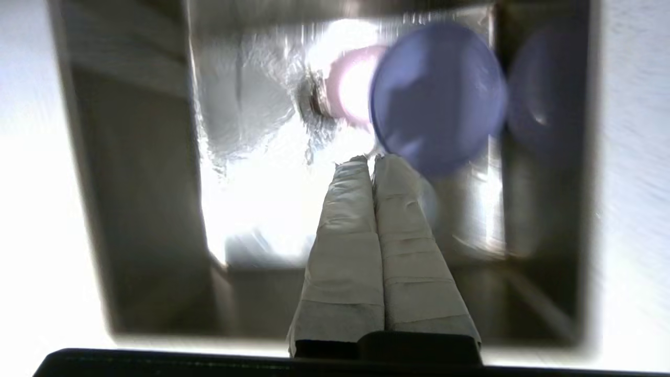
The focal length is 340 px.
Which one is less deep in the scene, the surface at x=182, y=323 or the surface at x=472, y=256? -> The surface at x=182, y=323
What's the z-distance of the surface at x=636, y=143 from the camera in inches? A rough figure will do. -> About 11 inches
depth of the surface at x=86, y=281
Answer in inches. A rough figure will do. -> About 15 inches
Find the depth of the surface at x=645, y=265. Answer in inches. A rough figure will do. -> About 11 inches
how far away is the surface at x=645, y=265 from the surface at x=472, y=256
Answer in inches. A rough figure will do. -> About 9 inches
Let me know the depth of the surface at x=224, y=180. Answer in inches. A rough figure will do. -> About 22 inches
